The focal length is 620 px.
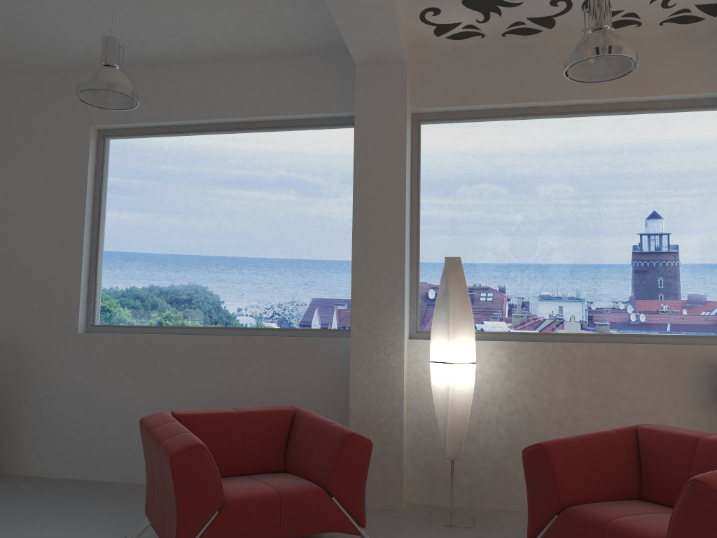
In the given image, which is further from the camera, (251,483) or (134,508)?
(134,508)

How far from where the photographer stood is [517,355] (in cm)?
454

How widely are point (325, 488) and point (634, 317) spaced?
102 inches

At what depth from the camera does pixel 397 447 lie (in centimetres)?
444

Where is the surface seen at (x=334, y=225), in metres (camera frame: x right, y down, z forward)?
(-0.20, -0.35, 5.04)

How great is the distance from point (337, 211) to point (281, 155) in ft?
2.28

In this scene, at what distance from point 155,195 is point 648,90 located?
4025 mm

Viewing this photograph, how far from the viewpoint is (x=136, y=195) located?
5420 millimetres

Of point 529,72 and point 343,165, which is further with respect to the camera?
point 343,165

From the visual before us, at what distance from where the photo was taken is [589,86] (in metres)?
4.63

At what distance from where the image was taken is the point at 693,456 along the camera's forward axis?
10.7 feet

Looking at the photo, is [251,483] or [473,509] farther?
[473,509]

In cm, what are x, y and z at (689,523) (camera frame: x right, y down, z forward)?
(136, 104, 255)

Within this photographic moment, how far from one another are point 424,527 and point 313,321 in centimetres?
177

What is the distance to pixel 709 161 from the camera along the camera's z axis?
453 cm

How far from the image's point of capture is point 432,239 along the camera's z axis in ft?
16.0

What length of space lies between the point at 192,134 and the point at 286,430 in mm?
2763

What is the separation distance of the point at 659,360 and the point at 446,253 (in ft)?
5.53

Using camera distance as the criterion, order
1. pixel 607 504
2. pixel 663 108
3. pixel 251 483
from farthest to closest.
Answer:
pixel 663 108, pixel 251 483, pixel 607 504

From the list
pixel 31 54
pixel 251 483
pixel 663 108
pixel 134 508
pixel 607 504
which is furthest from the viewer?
pixel 31 54

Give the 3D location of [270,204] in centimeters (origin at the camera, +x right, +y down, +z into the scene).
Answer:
(-73, -54, 517)

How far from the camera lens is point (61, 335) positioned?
528cm

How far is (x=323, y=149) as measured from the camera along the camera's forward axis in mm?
5125
